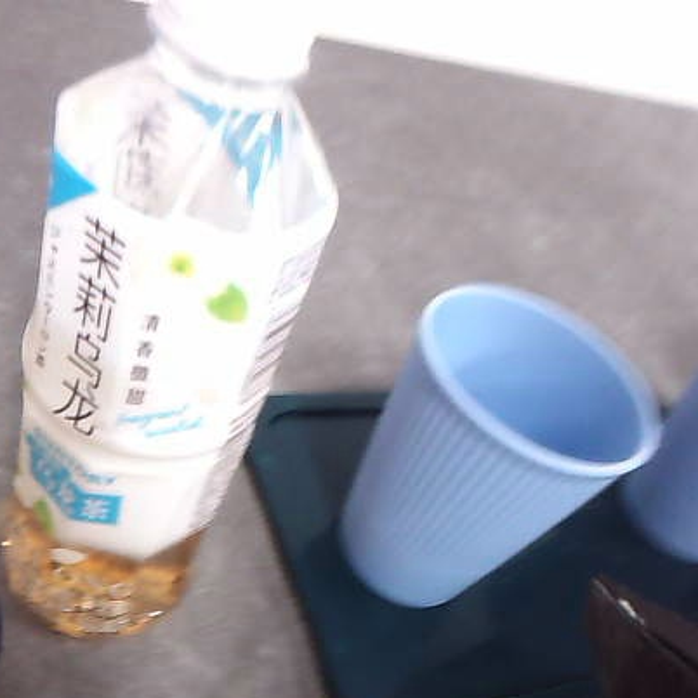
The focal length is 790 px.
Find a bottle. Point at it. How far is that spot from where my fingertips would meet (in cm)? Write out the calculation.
Where the fingertips would meet: at (302, 607), depth: about 12.3 cm
Bottle: at (191, 200), depth: about 15.2 cm
Forward = object depth - fingertip depth = 15.2 - 12.3 = 2.9 cm
Right of the fingertips: about -2.1 cm
Down from the fingertips: about -7.2 cm
Straight-line distance = sqrt(forward^2 + right^2 + down^2) = sqrt(2.9^2 + (-2.1)^2 + (-7.2)^2) = 8.0 cm
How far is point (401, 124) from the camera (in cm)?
61.3
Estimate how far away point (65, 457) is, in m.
0.200
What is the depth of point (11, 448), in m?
0.300
